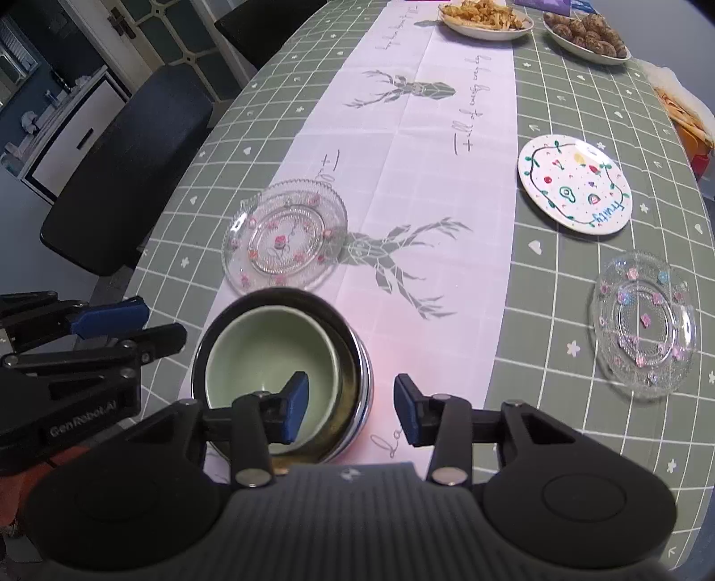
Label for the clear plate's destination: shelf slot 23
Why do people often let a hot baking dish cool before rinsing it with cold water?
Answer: A sudden change in temperature can make the dish crack or warp.
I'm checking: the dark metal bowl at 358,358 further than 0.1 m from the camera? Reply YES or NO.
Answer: YES
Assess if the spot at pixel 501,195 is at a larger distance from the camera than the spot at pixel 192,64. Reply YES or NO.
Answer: NO
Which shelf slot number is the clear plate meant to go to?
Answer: The clear plate is meant to go to shelf slot 23.
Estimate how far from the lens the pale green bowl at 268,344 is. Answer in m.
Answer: That's 0.24 m.
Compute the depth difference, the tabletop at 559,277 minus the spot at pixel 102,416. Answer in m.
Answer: The gap is 0.19 m.
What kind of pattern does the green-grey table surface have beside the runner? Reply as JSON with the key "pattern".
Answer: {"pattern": "grid of pale lines with small white shapes"}
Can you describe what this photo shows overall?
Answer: A black gripper with blue pads reaches over a table covered in a grid pattern, with a pale printed runner along it. Bowls and decorated plates are set out on the table, and two dishes of food sit at the far end. Dark chairs and a white cabinet are visible off to the left.
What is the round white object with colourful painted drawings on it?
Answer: A decorated plate
